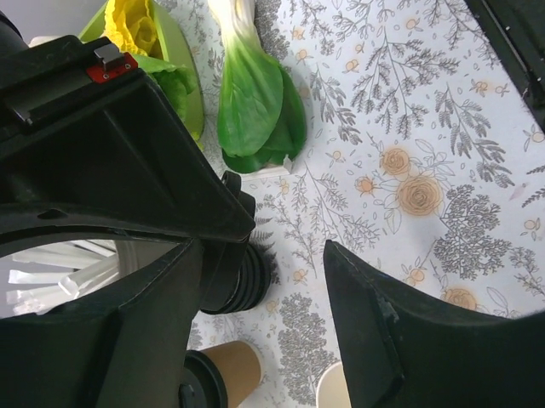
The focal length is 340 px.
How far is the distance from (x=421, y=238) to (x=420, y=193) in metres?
0.044

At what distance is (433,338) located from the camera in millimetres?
54

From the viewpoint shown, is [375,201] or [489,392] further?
[375,201]

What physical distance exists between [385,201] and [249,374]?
25.6cm

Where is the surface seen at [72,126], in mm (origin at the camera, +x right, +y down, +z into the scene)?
(-70, -30, 121)

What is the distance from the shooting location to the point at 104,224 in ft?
0.427

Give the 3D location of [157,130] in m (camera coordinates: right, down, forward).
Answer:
(-0.046, -0.032, 0.141)

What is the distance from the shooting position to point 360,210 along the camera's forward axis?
35.9 centimetres

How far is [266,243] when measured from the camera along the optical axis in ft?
1.408

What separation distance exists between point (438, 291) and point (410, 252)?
4.3cm

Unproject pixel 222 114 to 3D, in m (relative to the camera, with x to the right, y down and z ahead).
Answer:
(-0.050, -0.109, 0.391)

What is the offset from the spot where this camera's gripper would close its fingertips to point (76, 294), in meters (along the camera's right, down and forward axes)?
(-0.164, 0.059, 0.140)

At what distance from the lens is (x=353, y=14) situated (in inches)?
14.42

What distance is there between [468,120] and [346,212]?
14.6cm

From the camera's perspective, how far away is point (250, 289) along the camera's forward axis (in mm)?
381

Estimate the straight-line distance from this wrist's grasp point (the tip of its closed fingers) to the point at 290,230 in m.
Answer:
0.262

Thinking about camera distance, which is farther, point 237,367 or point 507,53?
point 237,367

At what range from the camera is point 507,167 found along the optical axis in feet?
0.937

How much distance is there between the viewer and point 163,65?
35.8 centimetres

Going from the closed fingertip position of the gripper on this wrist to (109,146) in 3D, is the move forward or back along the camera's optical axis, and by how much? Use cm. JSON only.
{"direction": "back", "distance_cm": 1.8}

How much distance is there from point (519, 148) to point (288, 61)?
265mm

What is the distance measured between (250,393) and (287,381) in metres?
0.065

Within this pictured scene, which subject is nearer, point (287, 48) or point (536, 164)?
point (536, 164)

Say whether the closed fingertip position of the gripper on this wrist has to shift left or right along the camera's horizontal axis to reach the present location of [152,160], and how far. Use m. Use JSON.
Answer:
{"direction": "left", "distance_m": 0.045}

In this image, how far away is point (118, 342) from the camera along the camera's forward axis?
6.6cm

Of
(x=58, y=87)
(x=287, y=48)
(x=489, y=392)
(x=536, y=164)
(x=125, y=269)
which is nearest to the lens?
(x=489, y=392)

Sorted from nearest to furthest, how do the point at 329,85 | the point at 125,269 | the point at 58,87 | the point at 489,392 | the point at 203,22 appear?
the point at 489,392, the point at 58,87, the point at 125,269, the point at 329,85, the point at 203,22
